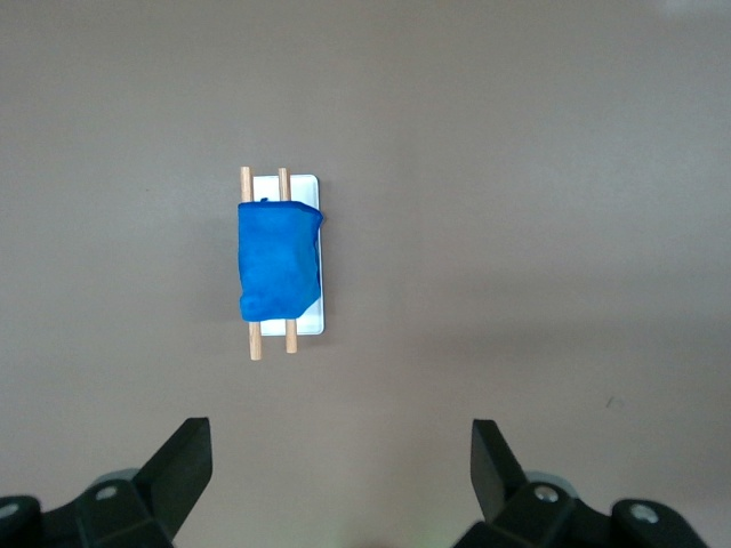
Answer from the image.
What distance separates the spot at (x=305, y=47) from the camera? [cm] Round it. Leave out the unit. 65
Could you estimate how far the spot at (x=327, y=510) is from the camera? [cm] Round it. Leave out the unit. 72
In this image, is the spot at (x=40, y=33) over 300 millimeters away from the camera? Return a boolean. true
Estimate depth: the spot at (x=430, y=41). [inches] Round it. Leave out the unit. 26
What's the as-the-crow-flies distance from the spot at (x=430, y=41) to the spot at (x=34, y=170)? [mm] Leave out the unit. 632
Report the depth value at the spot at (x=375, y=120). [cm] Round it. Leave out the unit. 66
